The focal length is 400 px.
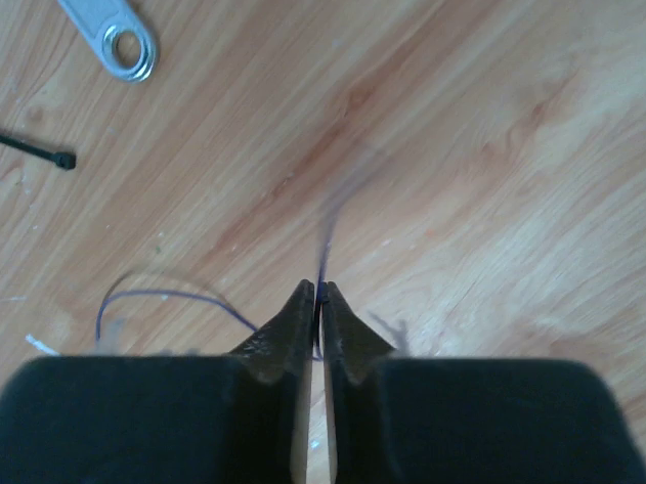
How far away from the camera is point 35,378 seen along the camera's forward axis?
3.9cm

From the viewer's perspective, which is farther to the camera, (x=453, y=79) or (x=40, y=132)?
(x=40, y=132)

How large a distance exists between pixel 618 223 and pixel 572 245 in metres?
0.019

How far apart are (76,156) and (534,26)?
0.213 metres

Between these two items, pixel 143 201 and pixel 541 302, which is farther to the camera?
pixel 143 201

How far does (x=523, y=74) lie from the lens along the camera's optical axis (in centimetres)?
15.2

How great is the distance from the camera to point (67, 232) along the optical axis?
211mm

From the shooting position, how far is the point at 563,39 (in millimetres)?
147

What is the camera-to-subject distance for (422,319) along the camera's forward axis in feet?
0.616

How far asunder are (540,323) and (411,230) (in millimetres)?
72

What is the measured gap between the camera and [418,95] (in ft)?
0.529

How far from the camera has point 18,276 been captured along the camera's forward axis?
0.225 metres

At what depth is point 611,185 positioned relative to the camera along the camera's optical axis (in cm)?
15.7

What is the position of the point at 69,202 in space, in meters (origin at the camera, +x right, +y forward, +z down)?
(-0.133, 0.205, -0.021)

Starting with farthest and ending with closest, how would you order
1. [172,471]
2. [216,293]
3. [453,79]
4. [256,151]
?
[216,293] → [256,151] → [453,79] → [172,471]

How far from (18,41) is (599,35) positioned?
250mm

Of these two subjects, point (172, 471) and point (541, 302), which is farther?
point (541, 302)

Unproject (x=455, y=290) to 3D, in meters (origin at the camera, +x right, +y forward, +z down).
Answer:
(0.060, 0.181, 0.022)

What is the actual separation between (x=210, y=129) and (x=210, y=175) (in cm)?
2.1

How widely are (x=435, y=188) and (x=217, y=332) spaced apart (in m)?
0.132

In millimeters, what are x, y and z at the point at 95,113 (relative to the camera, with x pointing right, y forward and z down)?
(-109, 189, -62)

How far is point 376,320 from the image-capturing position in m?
0.192

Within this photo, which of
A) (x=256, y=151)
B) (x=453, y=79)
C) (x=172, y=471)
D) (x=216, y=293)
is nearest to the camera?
(x=172, y=471)
